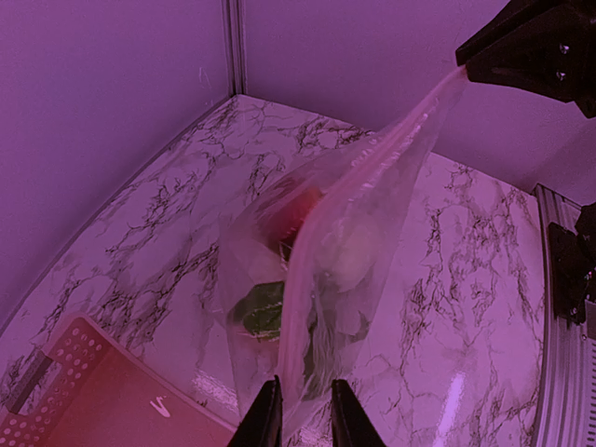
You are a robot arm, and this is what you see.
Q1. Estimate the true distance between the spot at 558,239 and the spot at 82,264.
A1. 78.6 centimeters

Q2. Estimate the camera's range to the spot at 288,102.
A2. 69.3 centimeters

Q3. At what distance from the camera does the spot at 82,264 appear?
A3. 38.5 centimeters

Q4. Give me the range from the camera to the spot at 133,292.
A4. 36.4 centimeters

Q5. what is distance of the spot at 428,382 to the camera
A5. 31.2 centimeters

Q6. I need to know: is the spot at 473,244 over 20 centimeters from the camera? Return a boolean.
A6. true

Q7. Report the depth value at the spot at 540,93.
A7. 15.0 centimeters

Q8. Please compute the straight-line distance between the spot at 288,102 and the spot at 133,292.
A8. 53.4 centimeters

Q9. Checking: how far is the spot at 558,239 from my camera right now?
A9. 43.6 centimeters

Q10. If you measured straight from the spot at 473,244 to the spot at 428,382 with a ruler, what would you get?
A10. 23.0 centimeters

